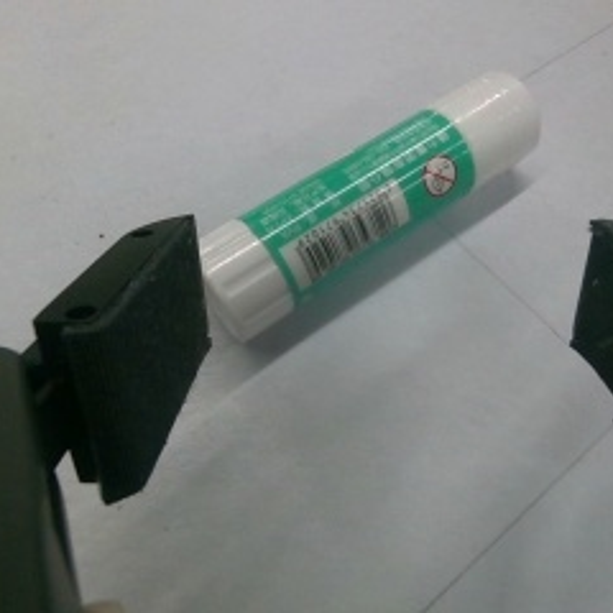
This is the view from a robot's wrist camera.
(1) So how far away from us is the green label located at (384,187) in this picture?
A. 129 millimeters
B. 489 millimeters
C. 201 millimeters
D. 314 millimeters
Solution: A
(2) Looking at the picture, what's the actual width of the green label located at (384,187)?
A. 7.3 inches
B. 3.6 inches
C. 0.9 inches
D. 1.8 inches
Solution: C
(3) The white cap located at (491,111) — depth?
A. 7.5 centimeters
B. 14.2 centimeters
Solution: B
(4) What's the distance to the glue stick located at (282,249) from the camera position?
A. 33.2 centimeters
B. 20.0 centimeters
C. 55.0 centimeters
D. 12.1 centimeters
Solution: D
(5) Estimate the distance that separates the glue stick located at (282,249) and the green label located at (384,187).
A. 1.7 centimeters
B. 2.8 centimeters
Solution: B
